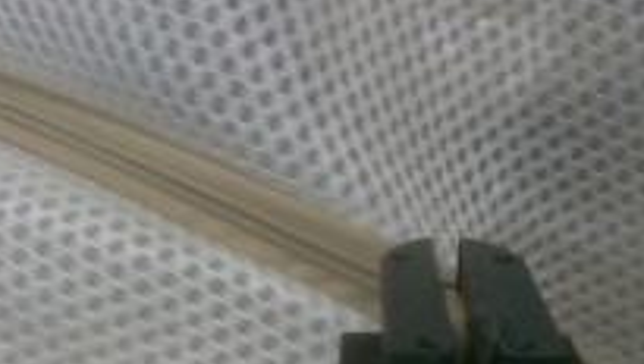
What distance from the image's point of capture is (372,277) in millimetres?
107

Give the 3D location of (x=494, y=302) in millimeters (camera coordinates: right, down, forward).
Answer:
(21, 15, 81)

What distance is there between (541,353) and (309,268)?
4.7 centimetres

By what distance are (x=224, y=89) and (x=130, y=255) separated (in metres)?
0.038

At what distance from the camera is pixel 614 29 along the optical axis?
0.113 metres

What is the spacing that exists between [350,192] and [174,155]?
0.034 m

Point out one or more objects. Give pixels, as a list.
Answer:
- zip band (108,161)

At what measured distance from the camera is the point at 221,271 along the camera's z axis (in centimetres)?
10.8

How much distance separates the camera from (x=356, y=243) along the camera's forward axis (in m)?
0.112

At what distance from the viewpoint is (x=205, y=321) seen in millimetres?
106

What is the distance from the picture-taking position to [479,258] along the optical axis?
93 millimetres

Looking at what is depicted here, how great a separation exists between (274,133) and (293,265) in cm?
3.2

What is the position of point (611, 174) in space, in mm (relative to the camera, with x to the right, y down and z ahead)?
(53, -1, 121)

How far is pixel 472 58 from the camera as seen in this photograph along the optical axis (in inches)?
5.02

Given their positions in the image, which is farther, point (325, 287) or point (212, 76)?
point (212, 76)

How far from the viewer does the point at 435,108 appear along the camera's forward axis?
130 mm
